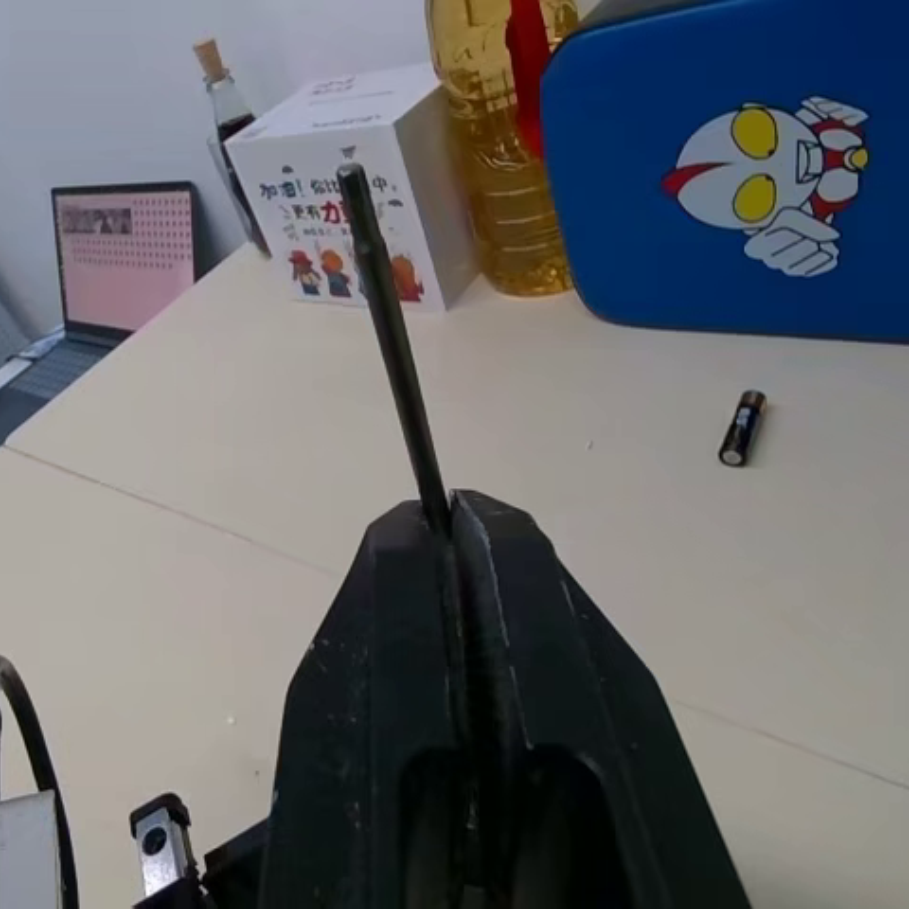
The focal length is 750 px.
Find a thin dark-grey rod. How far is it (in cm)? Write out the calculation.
Location: (392, 351)
Opposite edges: (348, 165), (440, 533)
Apparent span = sqrt((440 - 348)^2 + (533 - 165)^2) = 379 px
Physical span: about 4.4 cm
Distance from the camera = focal length * physical span / apparent span = 750 * 4.4 / 379 = 8.7 cm
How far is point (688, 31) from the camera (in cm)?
34.0
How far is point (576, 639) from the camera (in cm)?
6.7
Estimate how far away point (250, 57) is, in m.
0.69
